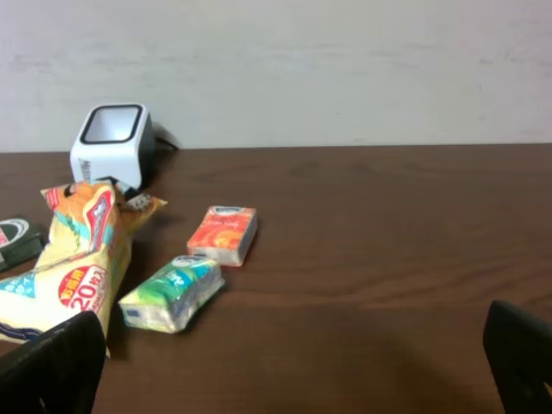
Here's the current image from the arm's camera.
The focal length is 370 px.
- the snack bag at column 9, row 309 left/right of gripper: Left
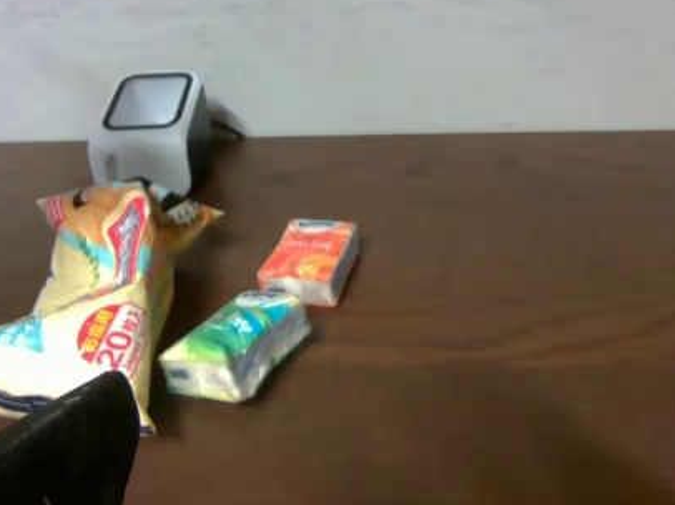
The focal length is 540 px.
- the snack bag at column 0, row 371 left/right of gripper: Left
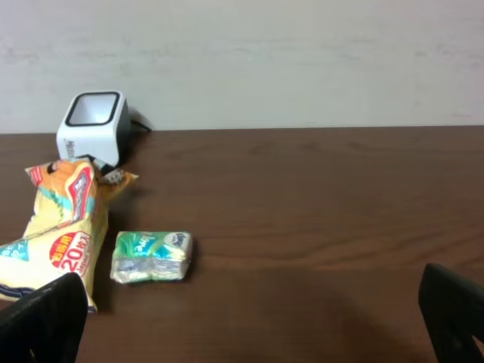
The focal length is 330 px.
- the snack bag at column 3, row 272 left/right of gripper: Left
